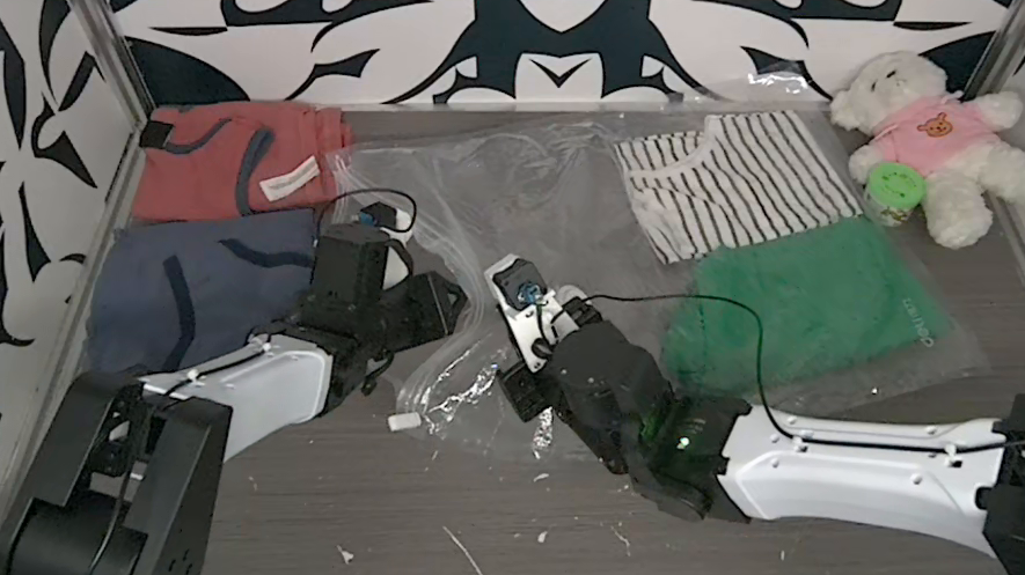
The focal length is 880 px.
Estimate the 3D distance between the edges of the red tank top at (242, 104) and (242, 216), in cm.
17.7
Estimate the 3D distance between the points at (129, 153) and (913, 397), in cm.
105.9
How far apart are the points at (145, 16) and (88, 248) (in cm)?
31.0
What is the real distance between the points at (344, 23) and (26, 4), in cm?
36.6
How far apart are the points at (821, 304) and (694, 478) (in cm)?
46.9
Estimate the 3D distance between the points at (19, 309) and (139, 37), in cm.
39.4
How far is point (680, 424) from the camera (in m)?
0.651
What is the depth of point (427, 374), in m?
0.798
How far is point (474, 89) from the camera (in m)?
1.241
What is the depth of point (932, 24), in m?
1.156
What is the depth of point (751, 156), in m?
1.166
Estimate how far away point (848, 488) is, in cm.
53.0
